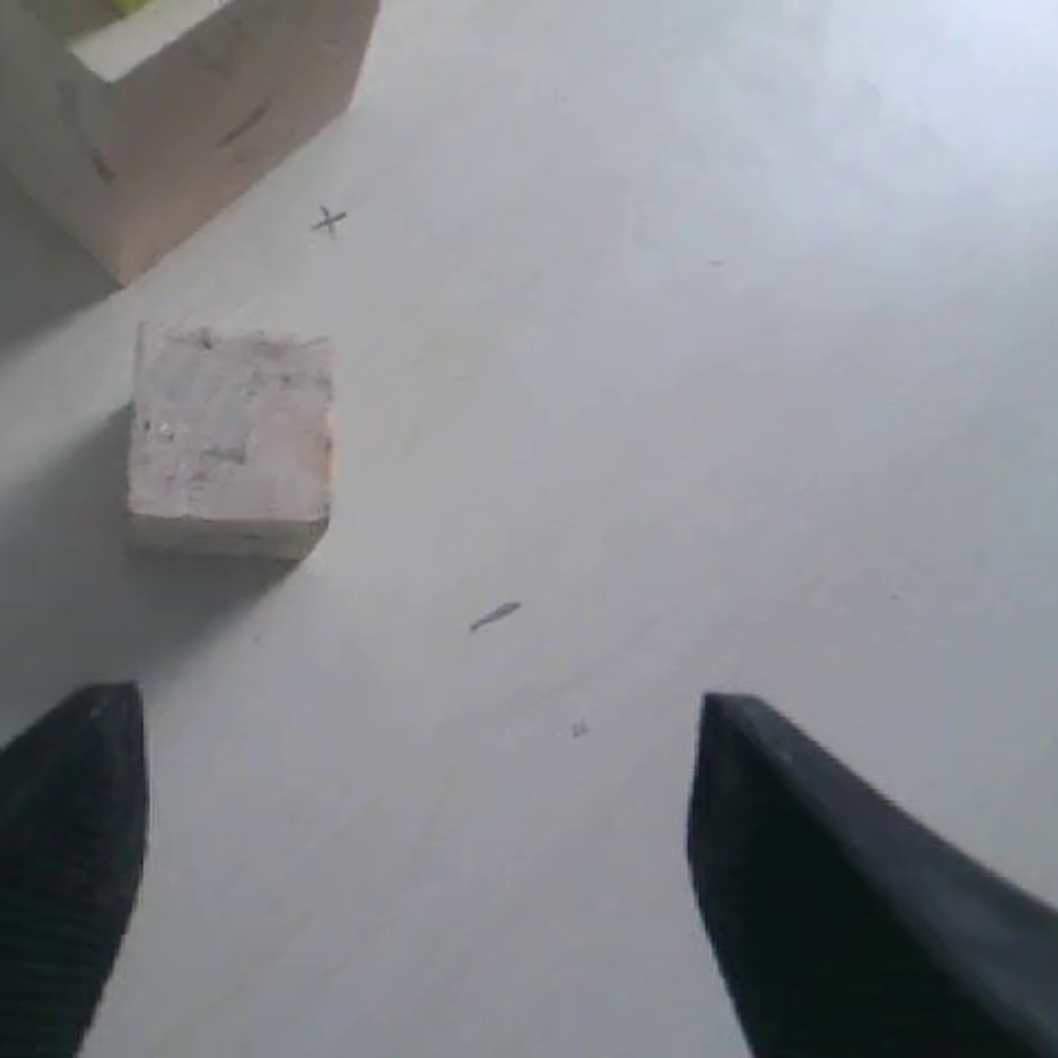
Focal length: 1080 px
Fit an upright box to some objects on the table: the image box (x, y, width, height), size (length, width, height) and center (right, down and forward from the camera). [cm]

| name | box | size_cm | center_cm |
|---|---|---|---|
| white wooden block | [128, 324, 205, 236] | [3.9, 3.8, 4.1] | [-6.4, -1.5, 22.4] |

